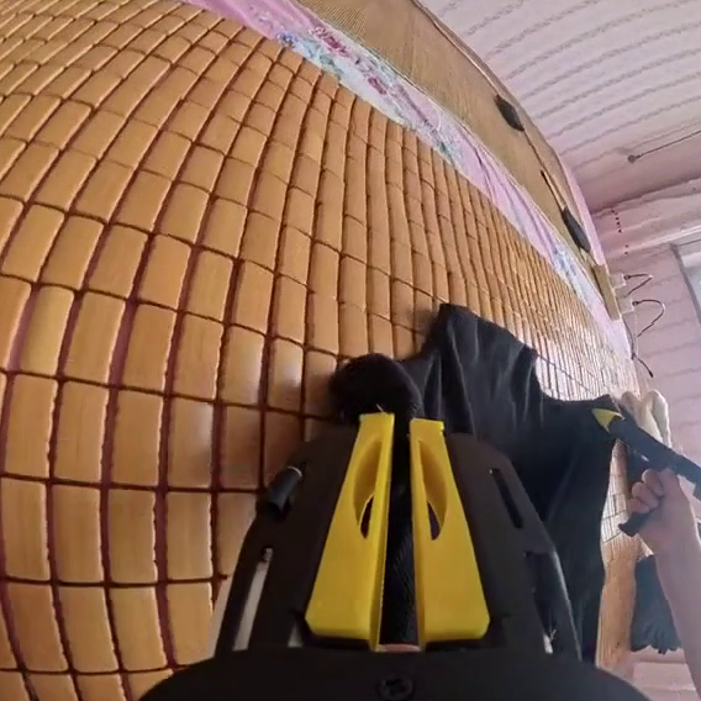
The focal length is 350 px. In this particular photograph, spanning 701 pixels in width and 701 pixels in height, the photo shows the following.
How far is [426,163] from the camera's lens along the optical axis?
0.433 m

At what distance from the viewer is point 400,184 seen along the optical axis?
1.209 ft

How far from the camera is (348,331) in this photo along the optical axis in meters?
0.243

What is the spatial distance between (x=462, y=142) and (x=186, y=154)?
52.9 cm

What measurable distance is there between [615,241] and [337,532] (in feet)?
7.482

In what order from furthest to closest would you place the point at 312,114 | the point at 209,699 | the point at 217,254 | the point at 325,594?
the point at 312,114
the point at 217,254
the point at 325,594
the point at 209,699

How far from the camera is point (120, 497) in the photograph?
0.127 metres

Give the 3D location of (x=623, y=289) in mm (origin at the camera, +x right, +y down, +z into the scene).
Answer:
(962, -266, 1002)

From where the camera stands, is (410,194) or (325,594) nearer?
(325,594)

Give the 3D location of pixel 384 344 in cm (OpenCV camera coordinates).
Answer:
(2.5, -0.4, 26.2)

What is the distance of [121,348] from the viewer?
0.150m

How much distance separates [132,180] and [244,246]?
0.083 m

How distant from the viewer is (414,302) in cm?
30.6

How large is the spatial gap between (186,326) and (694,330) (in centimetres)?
216.9

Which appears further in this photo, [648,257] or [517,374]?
[648,257]

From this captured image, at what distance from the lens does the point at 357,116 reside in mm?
358

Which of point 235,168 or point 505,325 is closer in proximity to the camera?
point 235,168

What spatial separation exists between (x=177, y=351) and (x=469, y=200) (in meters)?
0.466

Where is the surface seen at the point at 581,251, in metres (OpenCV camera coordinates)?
(0.754, -0.368, 0.988)

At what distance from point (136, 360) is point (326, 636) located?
0.486ft

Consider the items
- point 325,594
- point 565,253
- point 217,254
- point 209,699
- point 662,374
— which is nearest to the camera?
point 209,699

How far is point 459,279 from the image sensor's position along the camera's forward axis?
382 mm

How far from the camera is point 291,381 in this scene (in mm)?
201
